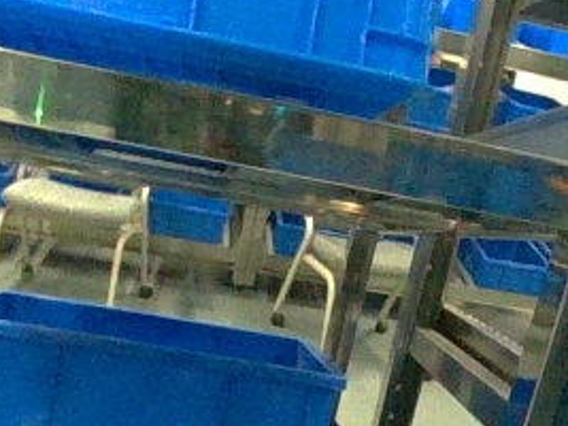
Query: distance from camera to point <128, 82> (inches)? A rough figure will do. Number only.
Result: 18
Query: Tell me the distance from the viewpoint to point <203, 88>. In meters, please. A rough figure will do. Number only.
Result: 0.51
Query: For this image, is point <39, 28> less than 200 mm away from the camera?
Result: No.
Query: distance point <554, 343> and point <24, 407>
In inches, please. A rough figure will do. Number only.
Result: 26
